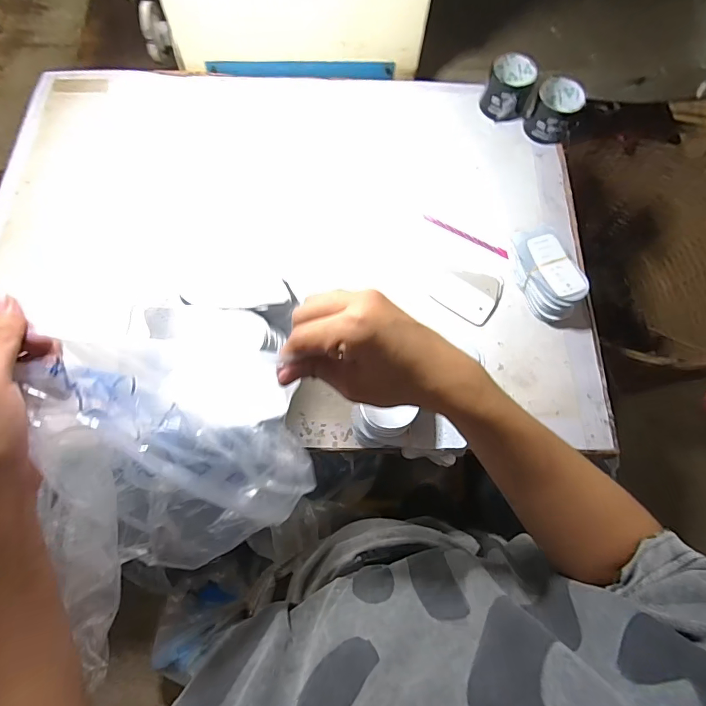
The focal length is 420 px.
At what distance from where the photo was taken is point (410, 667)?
273 millimetres

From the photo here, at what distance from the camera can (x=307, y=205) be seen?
910 millimetres

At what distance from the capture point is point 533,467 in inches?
11.92

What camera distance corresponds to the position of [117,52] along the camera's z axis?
5.853 feet

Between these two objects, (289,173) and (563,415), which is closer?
(563,415)

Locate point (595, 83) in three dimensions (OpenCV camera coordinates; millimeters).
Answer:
(607, -675, 1040)

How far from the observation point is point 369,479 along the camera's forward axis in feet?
3.556

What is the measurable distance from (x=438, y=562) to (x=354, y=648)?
0.119 m

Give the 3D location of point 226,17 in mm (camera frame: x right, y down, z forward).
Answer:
(-236, -626, 774)

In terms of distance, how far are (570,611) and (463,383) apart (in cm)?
19.3

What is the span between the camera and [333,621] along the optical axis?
34.4 centimetres

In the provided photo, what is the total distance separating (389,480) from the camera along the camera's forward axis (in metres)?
1.097

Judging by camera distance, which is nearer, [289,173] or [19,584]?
[19,584]

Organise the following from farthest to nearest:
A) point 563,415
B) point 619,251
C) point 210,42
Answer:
point 619,251 > point 210,42 > point 563,415

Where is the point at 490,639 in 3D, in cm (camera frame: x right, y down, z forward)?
(8.9, 18.4, 26.7)

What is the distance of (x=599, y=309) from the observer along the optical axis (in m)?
1.694

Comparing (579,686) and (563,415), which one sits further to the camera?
(563,415)

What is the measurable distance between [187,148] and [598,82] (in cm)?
100.2

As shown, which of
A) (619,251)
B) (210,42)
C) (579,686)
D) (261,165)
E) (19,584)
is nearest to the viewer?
(579,686)

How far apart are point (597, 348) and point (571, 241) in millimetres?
194

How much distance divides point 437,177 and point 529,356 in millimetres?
454

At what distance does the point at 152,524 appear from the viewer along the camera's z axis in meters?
0.422

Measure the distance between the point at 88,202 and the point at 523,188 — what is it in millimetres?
827
